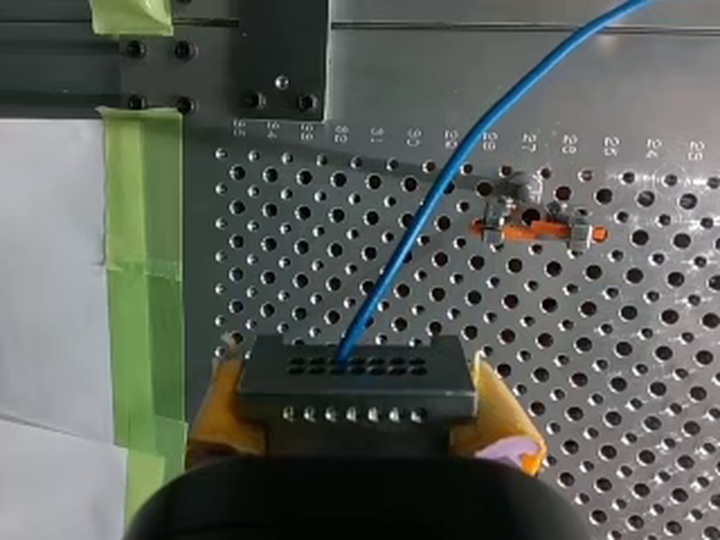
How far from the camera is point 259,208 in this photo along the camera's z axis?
1.284 feet

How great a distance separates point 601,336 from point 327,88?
19.9 centimetres

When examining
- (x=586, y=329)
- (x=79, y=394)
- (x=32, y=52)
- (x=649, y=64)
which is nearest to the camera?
(x=649, y=64)

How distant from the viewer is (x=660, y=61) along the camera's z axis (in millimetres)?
337

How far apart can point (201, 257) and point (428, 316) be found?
140 millimetres

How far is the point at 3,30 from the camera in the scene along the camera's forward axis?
1.354 feet

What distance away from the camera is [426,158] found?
367mm

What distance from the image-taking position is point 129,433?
43.9 cm

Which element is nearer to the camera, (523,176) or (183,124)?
(523,176)

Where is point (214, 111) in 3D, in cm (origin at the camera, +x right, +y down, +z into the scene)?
(-8.2, -9.0, 38.6)

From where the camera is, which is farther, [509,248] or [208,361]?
[208,361]

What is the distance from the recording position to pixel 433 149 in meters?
0.366

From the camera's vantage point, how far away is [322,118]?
36.8 cm

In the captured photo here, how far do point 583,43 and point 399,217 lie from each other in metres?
0.126

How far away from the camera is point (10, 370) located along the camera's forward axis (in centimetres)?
45.1

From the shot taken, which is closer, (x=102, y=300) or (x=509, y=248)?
(x=509, y=248)

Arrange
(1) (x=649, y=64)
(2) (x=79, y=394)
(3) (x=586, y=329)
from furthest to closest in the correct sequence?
(2) (x=79, y=394) → (3) (x=586, y=329) → (1) (x=649, y=64)

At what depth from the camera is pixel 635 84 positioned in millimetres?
341

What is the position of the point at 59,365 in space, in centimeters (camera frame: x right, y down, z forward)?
(-19.7, 6.3, 44.1)

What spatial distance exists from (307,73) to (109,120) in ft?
0.409

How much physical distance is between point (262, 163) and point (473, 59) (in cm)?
12.8

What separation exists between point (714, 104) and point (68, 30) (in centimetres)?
35.6

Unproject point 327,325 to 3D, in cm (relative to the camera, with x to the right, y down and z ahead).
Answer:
(-1.9, 3.2, 39.7)
